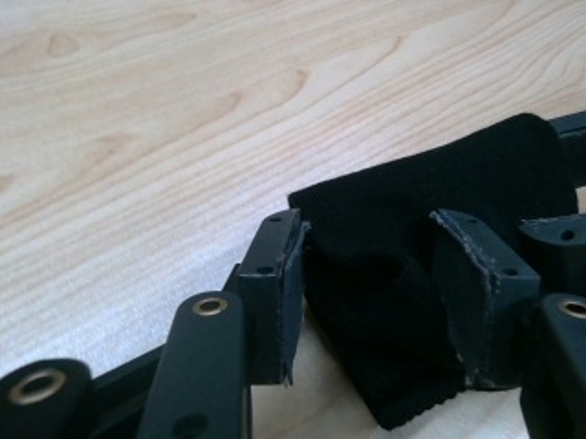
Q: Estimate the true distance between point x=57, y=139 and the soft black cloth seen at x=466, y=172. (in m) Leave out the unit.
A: 0.132
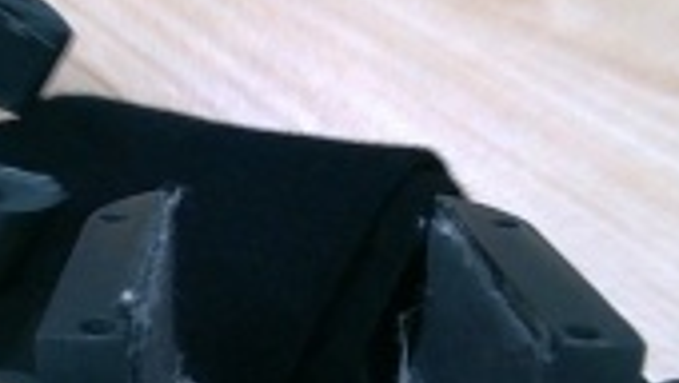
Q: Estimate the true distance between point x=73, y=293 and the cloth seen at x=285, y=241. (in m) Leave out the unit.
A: 0.053
